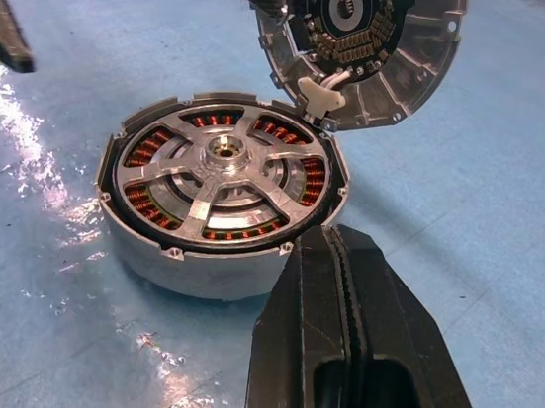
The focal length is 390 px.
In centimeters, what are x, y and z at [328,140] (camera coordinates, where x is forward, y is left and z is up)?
(16.0, -2.3, 2.6)

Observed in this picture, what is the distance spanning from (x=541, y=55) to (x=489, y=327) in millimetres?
274

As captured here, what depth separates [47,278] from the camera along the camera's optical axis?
150 millimetres

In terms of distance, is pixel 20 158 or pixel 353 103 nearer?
pixel 353 103

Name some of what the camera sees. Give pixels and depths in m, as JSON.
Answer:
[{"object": "pale hub", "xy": [224, 150], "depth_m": 0.153}]

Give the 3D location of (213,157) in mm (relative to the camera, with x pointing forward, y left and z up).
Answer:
(145, 22, 17)

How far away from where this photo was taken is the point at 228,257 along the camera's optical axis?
123 mm

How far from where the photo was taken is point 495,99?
26.1 cm

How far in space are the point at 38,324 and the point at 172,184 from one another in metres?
0.067

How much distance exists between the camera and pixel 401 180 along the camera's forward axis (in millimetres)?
200

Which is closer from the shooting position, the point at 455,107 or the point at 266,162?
the point at 266,162

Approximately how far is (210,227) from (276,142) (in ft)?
0.162

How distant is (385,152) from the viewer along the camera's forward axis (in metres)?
0.214

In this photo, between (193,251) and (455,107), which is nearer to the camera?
(193,251)

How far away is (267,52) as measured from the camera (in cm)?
16.6

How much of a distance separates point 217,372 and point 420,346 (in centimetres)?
8.8

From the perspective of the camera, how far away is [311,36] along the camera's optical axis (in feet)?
0.509

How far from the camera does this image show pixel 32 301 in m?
0.143
